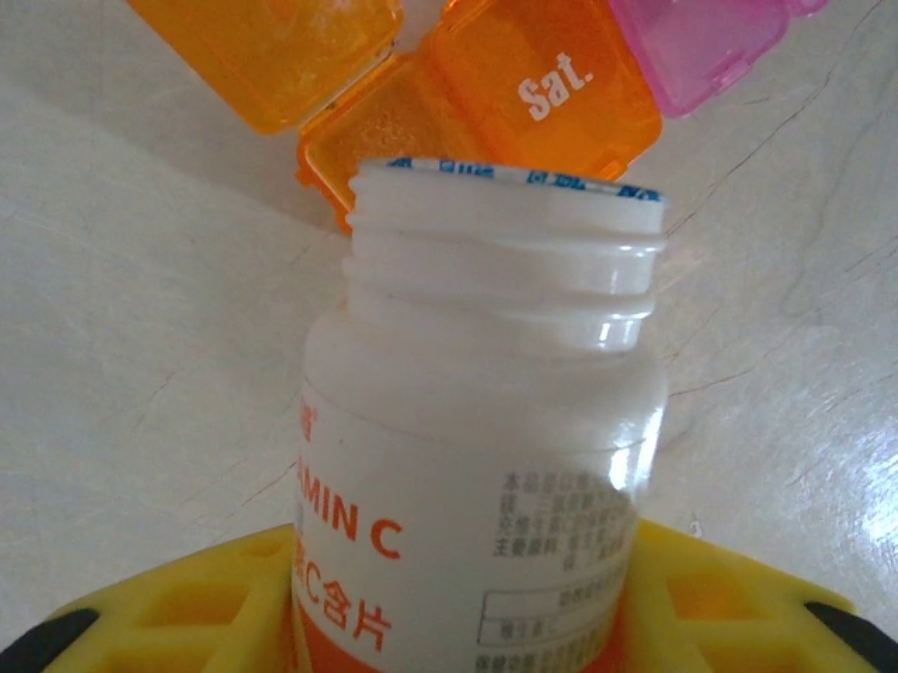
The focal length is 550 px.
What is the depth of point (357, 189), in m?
0.065
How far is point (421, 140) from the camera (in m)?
0.093
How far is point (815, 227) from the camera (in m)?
0.141
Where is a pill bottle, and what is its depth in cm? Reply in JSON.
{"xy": [484, 393], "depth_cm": 5.7}
